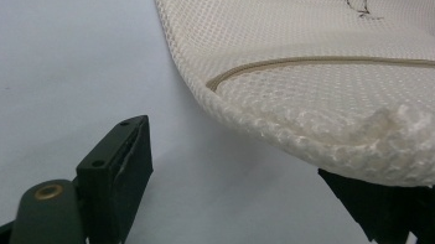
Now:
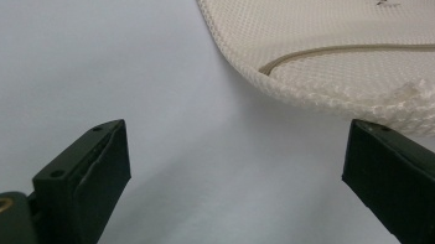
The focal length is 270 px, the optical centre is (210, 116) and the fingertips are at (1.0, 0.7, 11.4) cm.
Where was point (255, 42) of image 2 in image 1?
[215, 50]
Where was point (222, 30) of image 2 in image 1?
[177, 33]
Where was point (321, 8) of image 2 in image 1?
[298, 16]
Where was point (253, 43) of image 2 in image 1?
[212, 51]
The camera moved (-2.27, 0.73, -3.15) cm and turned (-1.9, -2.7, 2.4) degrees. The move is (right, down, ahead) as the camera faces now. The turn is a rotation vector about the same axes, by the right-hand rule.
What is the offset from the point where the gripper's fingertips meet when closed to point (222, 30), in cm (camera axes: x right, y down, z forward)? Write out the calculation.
Same point in image 1: (177, 33)
Lens distortion: small
Corrected for the turn = (177, 33) rotated by (1.9, 2.7, -2.4) degrees = (186, 25)
Disparity in x = 186 − 222 = -36 px
Pixels from centre = 186 − 210 = -24 px
Depth = (focal length × move right − pixels from centre × move ahead) / disparity = (270 × (-2.27) − (-24) × (-3.15)) / (-36) = (-612.9 − 75.6) / (-36) = -688.5 / (-36) = 19.1 cm
Right of the camera = (x − centre x) × depth / focal length = (222 − 210) × 19.1 / 270 = 0.8 cm
Down from the camera = (y − centre y) × depth / focal length = (30 − 116) × 19.1 / 270 = -6.1 cm
From the fingertips = (right, down, depth) − fingertips = (0.8, -6.1, 19.1) − (1.0, 0.7, 11.4) = (-0.2, -6.8, 7.7) cm
Between the fingers? no
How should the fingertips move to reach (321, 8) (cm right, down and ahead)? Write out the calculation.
Same point in image 1: (298, 16)
Lens distortion: small
Corrected for the turn = (298, 16) rotated by (1.9, 2.7, -2.4) degrees = (309, 0)
Disparity in x = 309 − 321 = -12 px
Pixels from centre = 309 − 210 = 99 px
Depth = (focal length × move right − pixels from centre × move ahead) / disparity = (270 × (-2.27) − 99 × (-3.15)) / (-12) = (-612.9 − (-311.85)) / (-12) = -301.05 / (-12) = 25.1 cm
Right of the camera ≈ 10.4 cm
Down from the camera ≈ -10.2 cm
From the fingertips = (right, down, depth) − fingertips = (10.4, -10.2, 25.1) − (1.0, 0.7, 11.4) = (9.4, -10.9, 13.7) cm
Between the fingers? no
